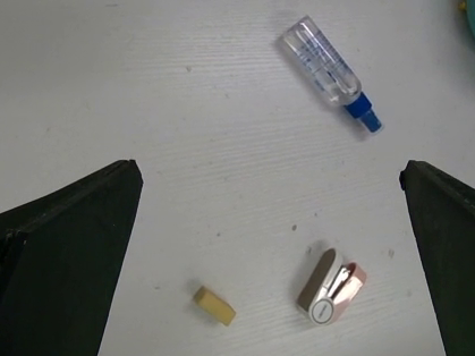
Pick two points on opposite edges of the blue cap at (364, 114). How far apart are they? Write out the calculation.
True span ≈ 3.6 cm
Opposite edges: (354, 101), (377, 129)
Span in the image = √((377 - 354)² + (129 - 101)²) = 36 px
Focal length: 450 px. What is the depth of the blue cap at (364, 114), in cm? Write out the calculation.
Distance from the camera = focal length · true span / span in the image = 450 · 3.6 / 36 = 45.0 cm
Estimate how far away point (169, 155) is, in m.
0.379
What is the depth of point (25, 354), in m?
0.086
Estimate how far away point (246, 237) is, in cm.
39.5
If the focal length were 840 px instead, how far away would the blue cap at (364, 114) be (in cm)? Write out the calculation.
Distance from the camera = focal length · true span / span in the image = 840 · 3.6 / 36 = 84.0 cm
